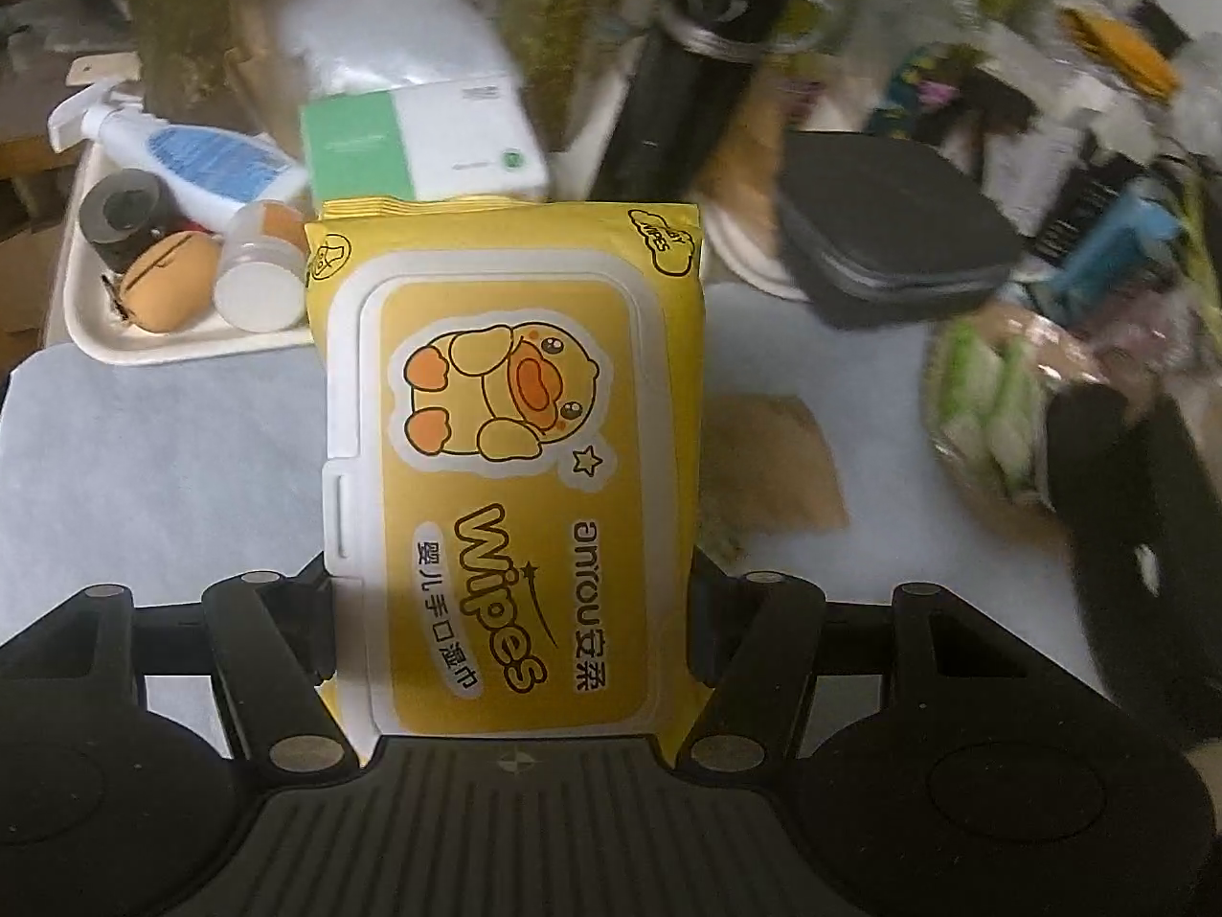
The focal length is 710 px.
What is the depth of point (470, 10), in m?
0.466
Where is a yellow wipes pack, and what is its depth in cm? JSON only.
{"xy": [512, 360], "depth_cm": 11.6}
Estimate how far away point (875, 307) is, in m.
0.432
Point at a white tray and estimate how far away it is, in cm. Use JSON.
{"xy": [98, 331], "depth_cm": 38.3}
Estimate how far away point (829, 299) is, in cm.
44.3
